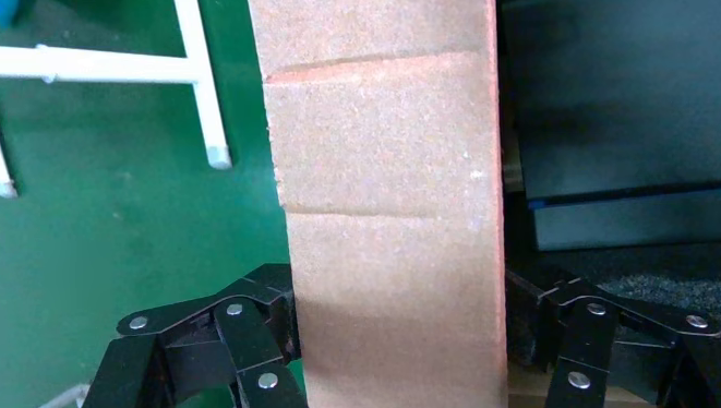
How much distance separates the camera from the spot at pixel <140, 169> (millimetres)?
approx. 1530 mm

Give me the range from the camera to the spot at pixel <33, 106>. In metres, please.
approx. 1.653 m

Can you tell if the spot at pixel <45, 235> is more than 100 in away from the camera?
no

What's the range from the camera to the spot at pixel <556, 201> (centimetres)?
approx. 43.4 cm

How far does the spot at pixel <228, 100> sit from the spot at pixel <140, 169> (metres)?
approx. 0.438 m

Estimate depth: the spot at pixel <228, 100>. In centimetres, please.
approx. 131.9 cm

